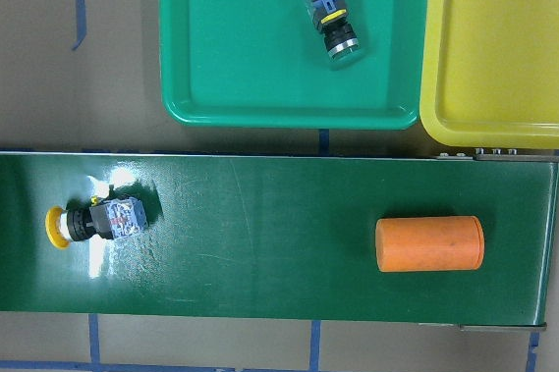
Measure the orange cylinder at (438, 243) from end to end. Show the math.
Actual size ~ 8.8 cm
Opposite edges: (376, 245), (483, 242)
Apparent size = sqrt((483 - 376)**2 + (245 - 242)**2) = 107 px
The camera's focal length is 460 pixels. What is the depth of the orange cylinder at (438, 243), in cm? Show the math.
Depth = focal length * actual size / apparent size = 460 * 8.8 / 107 = 37.8 cm
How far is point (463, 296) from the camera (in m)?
0.42
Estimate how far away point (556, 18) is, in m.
0.44
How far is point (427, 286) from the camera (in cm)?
41.9
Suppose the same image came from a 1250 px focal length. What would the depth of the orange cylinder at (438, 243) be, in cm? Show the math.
Depth = focal length * actual size / apparent size = 1250 * 8.8 / 107 = 102.8 cm
